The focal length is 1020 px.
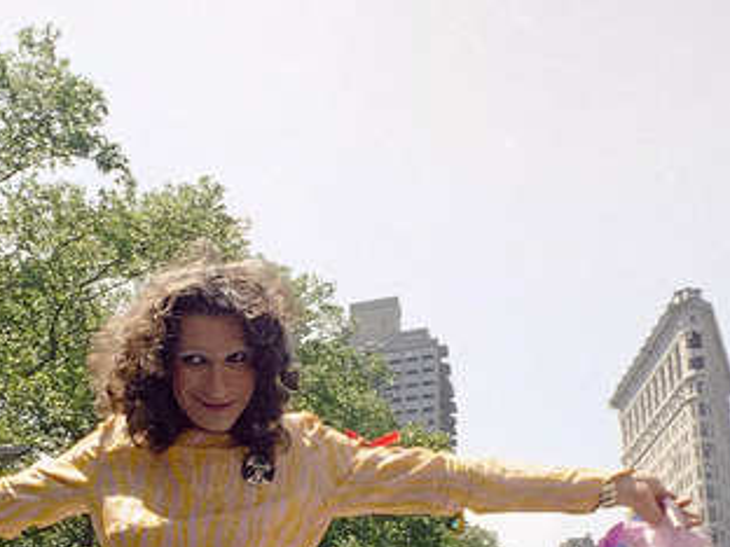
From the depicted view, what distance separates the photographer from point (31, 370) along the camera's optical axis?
1986 cm

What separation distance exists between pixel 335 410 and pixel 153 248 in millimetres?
8892

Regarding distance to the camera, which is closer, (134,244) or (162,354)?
(162,354)

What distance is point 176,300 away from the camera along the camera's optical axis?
254cm

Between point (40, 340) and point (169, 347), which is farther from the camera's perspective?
point (40, 340)

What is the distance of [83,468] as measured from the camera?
241 centimetres

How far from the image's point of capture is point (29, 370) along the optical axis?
1981cm

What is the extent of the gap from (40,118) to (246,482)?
1920 centimetres

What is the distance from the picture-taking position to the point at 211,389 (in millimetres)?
2408

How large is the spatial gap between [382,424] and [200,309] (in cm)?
3221

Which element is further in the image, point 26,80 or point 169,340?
point 26,80

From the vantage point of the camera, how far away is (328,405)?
2836 cm

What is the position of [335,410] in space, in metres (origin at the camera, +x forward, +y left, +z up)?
(28.94, 0.85, -3.92)

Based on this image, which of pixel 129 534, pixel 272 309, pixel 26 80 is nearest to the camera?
pixel 129 534

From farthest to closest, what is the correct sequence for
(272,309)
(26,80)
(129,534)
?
(26,80) → (272,309) → (129,534)

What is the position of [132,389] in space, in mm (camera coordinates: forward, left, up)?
(2449, 575, -286)

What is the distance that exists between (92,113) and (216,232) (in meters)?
4.39

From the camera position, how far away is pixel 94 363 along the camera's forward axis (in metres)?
2.64

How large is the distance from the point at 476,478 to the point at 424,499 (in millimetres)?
136

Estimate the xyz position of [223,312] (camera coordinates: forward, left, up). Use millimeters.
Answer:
(2526, 355, -97)

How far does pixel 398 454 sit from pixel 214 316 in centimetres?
58

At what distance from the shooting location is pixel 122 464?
237 cm

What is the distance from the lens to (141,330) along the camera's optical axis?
2529 mm
